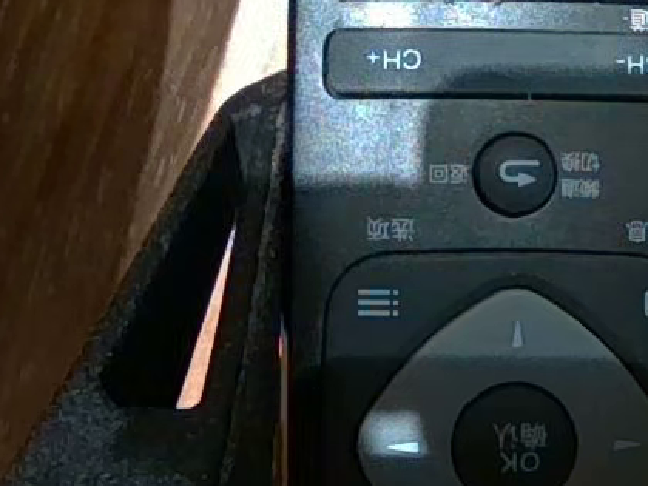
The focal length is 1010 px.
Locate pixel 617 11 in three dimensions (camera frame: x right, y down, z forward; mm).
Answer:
(28, -22, 92)

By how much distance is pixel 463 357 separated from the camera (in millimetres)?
90

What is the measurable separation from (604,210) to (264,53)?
6.0 cm

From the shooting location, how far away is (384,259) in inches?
3.66

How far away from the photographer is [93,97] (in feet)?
0.455

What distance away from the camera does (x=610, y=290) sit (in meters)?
0.091

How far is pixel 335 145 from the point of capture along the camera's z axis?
0.310ft

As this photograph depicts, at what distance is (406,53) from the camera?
9.5cm

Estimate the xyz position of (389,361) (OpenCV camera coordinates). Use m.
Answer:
(0.006, 0.010, 0.092)

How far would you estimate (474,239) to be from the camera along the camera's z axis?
92 mm

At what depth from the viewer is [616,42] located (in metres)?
0.092

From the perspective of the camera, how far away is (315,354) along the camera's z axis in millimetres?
93

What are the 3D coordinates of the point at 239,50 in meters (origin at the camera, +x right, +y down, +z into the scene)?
(-0.011, -0.027, 0.136)
